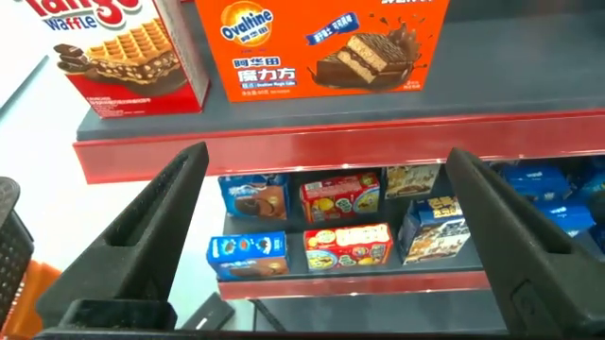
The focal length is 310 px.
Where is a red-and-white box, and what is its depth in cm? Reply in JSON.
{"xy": [125, 56], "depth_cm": 22.0}
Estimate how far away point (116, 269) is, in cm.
7.1
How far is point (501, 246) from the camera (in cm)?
8.9
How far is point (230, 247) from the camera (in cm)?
51.6
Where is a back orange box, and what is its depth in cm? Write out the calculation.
Position in the image: (312, 47)
Opposite edges: (212, 51), (433, 51)
Span in pixels = 433 − 212 = 221 px
Actual span ≈ 16.6 cm
Depth = focal length × actual span ÷ span in pixels = 310 × 16.6 ÷ 221 = 23.3 cm
